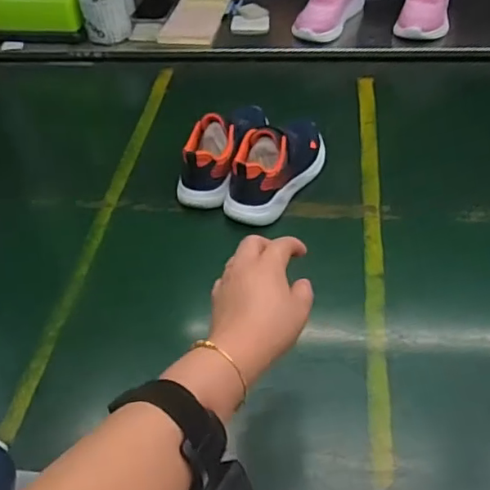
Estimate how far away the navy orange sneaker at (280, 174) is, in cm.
74.0
